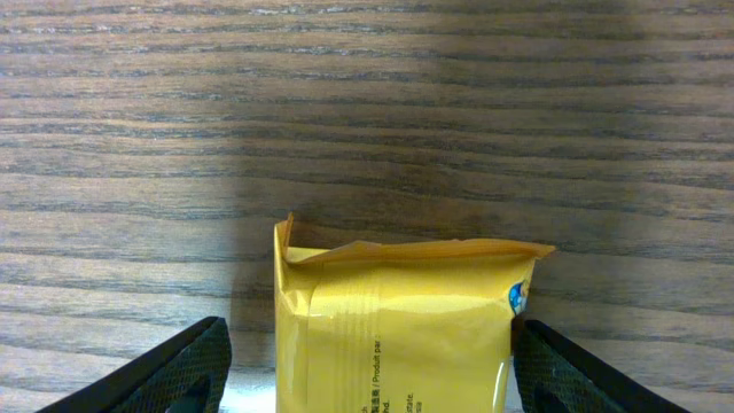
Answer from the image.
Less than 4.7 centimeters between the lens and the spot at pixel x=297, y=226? no
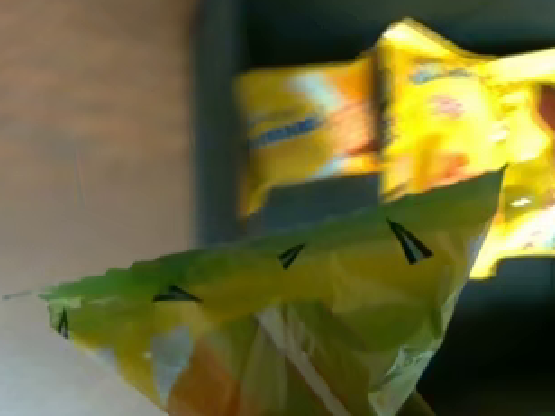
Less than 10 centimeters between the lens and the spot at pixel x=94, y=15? no
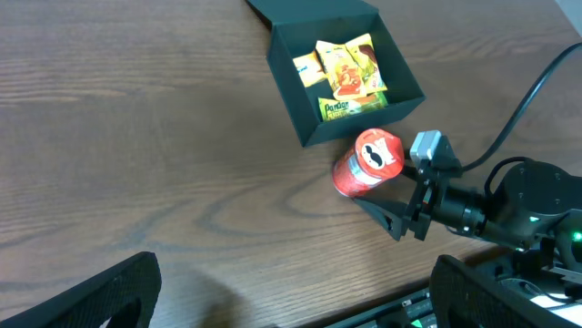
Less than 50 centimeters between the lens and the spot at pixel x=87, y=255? yes
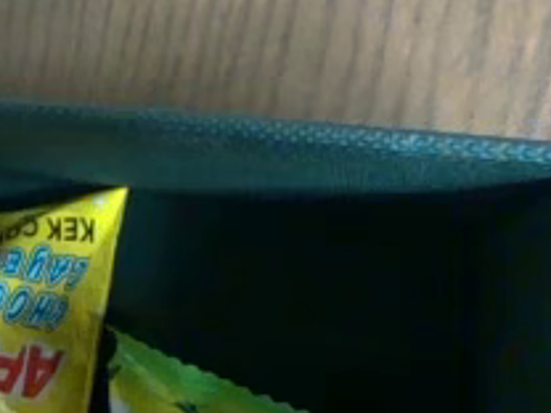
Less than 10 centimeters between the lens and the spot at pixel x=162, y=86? no
